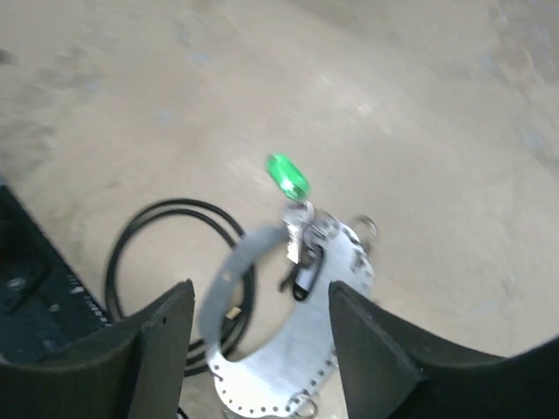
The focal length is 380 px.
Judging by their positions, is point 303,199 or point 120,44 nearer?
point 303,199

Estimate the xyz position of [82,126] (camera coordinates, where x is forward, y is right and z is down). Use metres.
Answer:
(0.414, -0.220, -0.093)

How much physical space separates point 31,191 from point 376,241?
37.7 cm

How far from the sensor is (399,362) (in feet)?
0.23

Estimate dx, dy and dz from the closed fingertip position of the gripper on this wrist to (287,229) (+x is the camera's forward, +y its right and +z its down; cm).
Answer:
(18.3, 1.4, -1.1)

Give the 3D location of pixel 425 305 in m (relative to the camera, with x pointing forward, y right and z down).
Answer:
(0.291, 0.111, 0.073)

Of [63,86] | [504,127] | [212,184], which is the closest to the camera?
[504,127]

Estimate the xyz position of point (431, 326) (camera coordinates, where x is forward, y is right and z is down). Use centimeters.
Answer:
(28.7, 11.4, 8.8)

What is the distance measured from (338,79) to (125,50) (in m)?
0.24

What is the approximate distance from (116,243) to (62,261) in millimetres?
69

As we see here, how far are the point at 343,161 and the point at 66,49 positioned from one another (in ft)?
1.19

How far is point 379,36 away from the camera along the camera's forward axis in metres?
0.34

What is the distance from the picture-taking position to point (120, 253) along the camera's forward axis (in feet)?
1.21

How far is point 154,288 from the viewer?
35.4 cm

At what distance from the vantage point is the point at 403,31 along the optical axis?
339mm

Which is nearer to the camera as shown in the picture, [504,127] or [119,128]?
[504,127]

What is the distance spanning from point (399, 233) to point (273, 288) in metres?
0.11

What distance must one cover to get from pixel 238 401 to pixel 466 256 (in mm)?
214

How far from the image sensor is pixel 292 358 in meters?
0.31

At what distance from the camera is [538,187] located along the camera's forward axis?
0.943 feet

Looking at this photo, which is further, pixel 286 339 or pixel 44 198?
pixel 44 198

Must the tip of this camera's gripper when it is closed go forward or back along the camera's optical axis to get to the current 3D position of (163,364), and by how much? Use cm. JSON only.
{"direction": "back", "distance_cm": 4.8}

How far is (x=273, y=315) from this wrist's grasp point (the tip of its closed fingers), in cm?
18.2

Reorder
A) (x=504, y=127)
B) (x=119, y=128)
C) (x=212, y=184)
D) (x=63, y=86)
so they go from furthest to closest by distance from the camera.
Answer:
(x=63, y=86) > (x=119, y=128) > (x=212, y=184) > (x=504, y=127)

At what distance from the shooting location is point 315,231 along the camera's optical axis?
32.4 centimetres

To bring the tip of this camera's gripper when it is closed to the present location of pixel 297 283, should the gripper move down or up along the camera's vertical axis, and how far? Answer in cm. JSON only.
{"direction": "down", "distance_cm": 3.3}

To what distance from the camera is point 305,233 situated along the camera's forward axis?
326 millimetres
